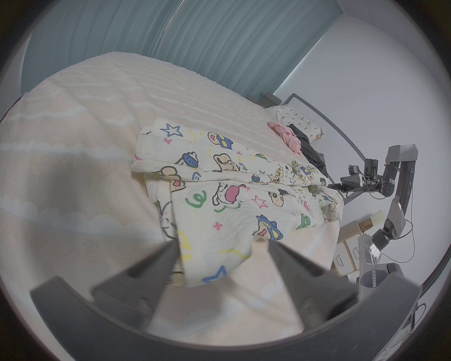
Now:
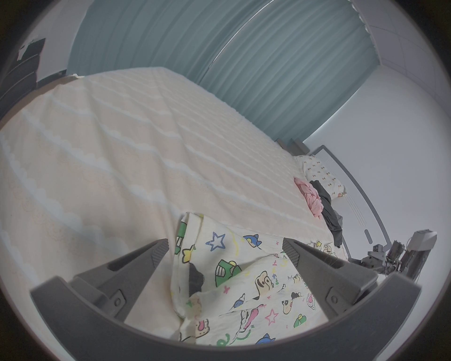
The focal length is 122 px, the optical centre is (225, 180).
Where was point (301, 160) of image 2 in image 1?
[273, 110]
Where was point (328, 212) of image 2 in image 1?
[308, 150]
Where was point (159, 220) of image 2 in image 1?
[130, 132]
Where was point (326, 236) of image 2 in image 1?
[310, 170]
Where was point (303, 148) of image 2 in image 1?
[274, 100]
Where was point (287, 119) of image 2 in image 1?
[252, 73]
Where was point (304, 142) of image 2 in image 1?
[274, 94]
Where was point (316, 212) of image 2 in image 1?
[294, 148]
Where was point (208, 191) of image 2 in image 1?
[175, 118]
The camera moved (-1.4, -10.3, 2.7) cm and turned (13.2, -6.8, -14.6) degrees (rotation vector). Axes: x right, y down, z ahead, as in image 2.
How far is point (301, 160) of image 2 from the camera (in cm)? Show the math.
Match in image 1: (273, 110)
Lens distortion: too large to triangulate
Depth by eye: about 129.6 cm
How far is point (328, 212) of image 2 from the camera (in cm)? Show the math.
Match in image 1: (308, 150)
Lens distortion: too large to triangulate
Depth by eye: about 72.5 cm
